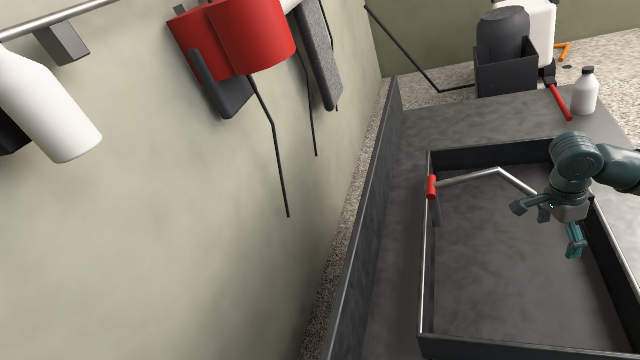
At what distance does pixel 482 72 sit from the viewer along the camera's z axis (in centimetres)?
279.0

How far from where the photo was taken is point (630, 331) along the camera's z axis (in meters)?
0.878

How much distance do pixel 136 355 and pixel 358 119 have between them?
9.802ft

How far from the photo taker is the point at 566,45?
12.587 ft

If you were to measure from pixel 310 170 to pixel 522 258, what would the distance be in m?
1.513

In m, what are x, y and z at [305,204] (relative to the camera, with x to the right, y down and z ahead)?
(-0.098, 0.166, 2.284)

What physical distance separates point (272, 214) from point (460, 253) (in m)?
1.031

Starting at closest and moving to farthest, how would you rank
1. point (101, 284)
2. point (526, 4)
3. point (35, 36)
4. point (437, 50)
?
point (35, 36)
point (101, 284)
point (526, 4)
point (437, 50)

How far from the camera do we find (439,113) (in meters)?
2.028

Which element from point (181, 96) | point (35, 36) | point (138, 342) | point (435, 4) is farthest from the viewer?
point (435, 4)

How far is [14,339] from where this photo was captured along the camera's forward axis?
0.800m

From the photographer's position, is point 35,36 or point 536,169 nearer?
point 35,36

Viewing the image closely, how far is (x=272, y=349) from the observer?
5.865 feet

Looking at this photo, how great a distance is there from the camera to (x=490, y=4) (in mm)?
3961

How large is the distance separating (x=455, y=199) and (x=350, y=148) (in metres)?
1.921

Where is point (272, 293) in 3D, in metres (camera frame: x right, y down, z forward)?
(-0.258, 0.617, 1.829)

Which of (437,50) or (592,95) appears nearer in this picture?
(592,95)

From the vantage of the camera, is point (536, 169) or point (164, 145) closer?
point (164, 145)

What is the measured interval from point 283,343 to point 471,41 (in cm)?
416.0

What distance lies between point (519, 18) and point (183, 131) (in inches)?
117.91

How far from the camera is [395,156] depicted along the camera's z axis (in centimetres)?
182.8

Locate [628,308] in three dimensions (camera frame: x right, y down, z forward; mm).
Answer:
(805, 335, 878)

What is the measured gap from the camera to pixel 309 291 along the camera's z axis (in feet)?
7.342
